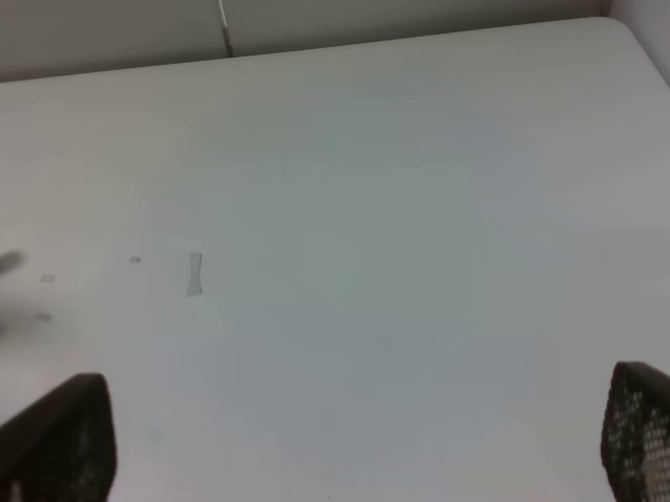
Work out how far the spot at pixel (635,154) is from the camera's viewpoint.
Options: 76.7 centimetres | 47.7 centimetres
47.7 centimetres
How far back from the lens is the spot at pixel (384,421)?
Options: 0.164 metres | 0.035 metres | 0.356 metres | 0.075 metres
0.356 metres
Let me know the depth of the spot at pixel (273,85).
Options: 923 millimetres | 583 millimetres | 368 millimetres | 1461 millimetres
583 millimetres
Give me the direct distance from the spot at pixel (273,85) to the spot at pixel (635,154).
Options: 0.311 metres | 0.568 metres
0.311 metres
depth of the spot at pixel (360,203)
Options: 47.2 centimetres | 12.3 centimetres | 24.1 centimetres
47.2 centimetres
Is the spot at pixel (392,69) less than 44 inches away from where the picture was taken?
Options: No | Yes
Yes
